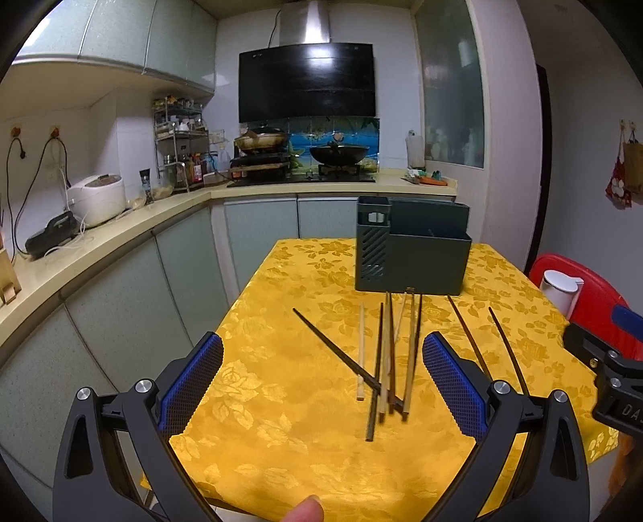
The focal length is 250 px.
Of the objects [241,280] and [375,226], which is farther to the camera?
[241,280]

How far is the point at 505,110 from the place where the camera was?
60.2 cm

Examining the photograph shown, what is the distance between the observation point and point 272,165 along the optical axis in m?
1.130

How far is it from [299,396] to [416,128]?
5.553 feet

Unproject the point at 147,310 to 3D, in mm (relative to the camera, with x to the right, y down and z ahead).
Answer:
(-578, 149, 670)

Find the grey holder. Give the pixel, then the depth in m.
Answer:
[412, 245], 0.398 m

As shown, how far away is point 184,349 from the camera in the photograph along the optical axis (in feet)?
2.881

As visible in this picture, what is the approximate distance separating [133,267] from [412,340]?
772mm

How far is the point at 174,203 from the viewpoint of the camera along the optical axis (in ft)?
2.925

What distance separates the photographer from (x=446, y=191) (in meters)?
1.024

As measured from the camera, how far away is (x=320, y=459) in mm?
181

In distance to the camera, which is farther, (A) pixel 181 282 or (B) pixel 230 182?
(B) pixel 230 182

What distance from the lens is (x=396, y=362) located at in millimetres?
293

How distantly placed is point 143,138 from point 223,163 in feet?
1.930

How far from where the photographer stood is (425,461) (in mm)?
165

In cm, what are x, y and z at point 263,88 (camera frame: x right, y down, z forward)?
(-35.0, -108.9, 120.1)

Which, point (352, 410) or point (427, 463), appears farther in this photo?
point (352, 410)

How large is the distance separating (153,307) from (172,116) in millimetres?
1039
